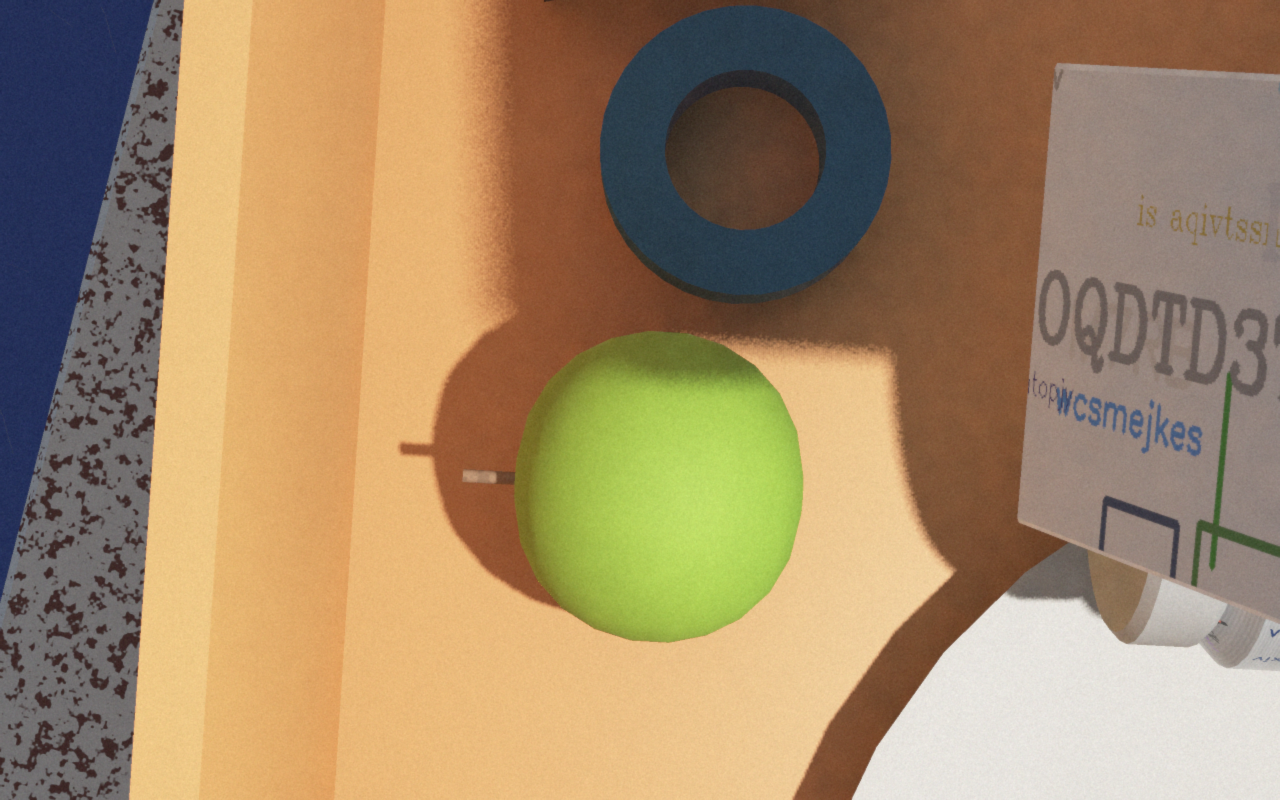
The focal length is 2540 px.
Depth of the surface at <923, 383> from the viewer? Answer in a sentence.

The distance from the camera to the surface at <923, 383> comes out to 0.520 m.

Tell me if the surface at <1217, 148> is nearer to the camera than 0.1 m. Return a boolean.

false

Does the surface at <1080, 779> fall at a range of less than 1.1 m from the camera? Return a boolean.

true

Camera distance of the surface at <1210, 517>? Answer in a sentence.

By my estimate, the surface at <1210, 517> is 0.309 m from the camera.

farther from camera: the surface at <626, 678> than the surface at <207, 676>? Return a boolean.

true

